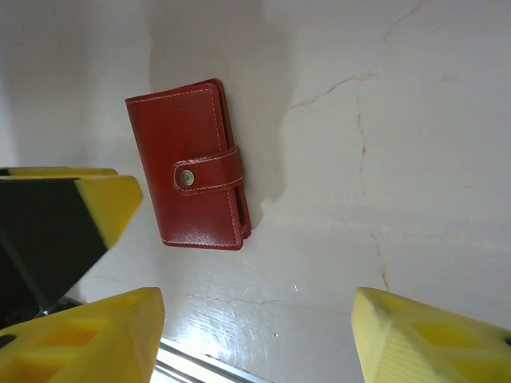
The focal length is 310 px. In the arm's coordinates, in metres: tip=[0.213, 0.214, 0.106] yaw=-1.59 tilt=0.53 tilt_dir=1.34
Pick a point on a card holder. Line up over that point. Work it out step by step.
Card holder: at (190, 178)
Where the gripper would land: (345, 200)
Error right in the image ≈ -0.087 m
Error up in the image ≈ 0.005 m
Image right, in the arm's axes = (cos(yaw), sin(yaw)) = (cos(-1.59), sin(-1.59)) = (-0.019, -1.000)
Image up, in the arm's axes = (-sin(yaw), cos(yaw)) = (1.000, -0.019)
Move = error right × image right + error up × image up = -0.087 × (-0.019, -1.000) + 0.005 × (1.000, -0.019) = (0.007, 0.087) m
Goal = tip + move = (0.213, 0.214) + (0.007, 0.087) = (0.220, 0.301) m
Distance to move = √(0.007² + 0.087²) = 0.087 m
Lined up to begin with (within 0.02 m)? 0.087 ≥ 0.02, so no
